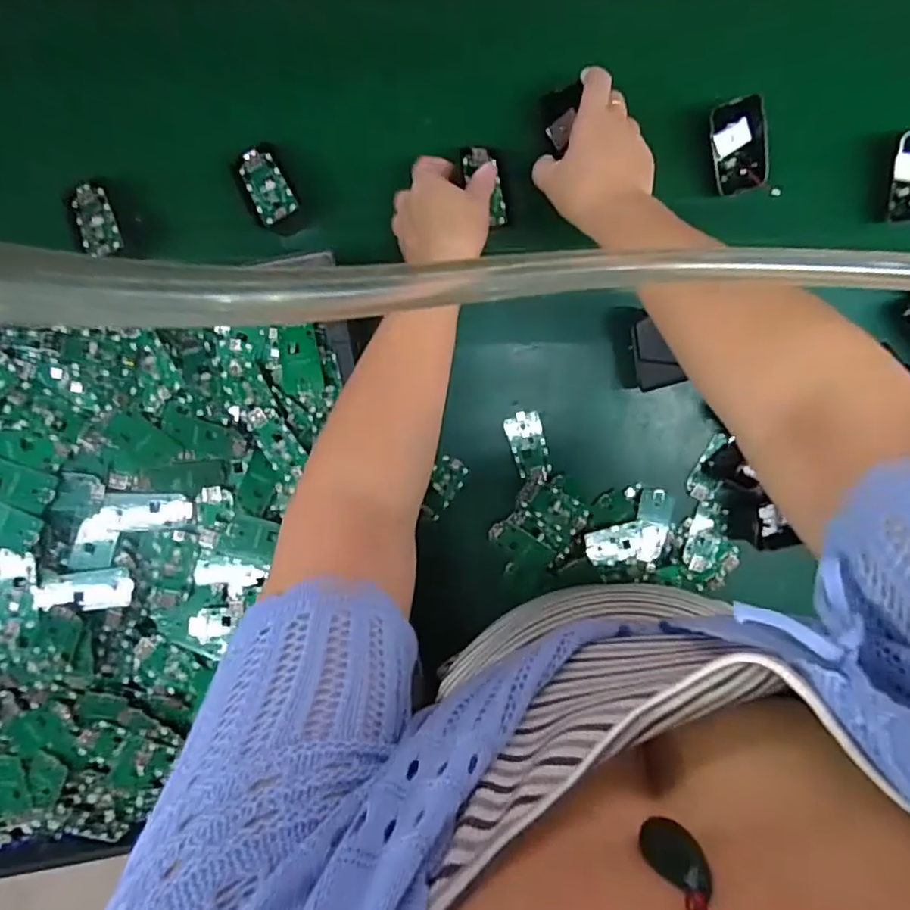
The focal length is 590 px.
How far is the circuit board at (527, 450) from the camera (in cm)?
53.0
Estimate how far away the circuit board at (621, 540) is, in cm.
53.6
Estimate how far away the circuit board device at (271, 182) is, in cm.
48.0
